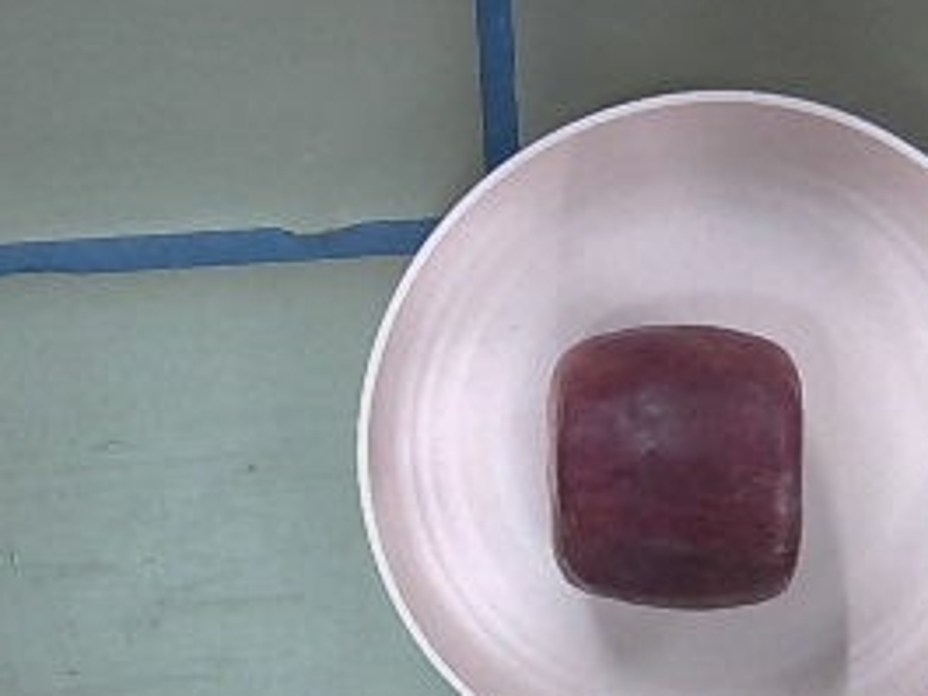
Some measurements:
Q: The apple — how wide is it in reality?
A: About 6.0 centimeters
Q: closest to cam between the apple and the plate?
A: The apple
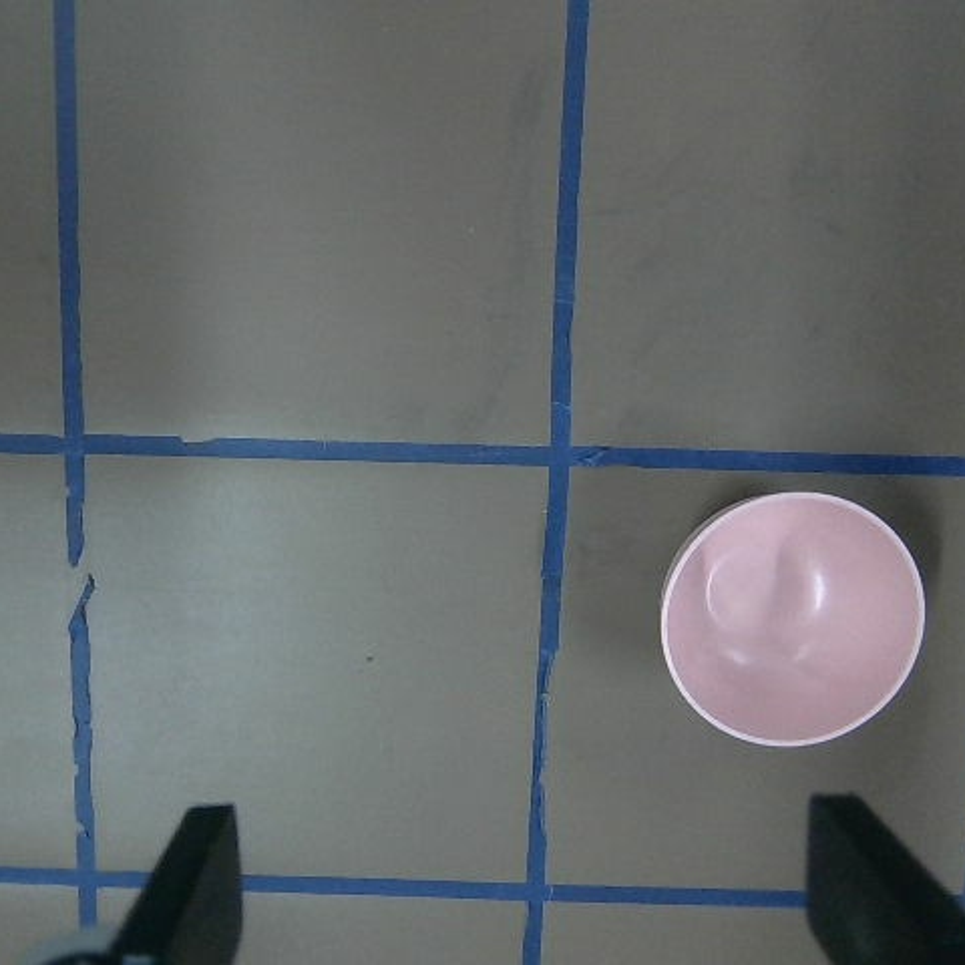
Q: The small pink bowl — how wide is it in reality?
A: About 11.6 centimeters
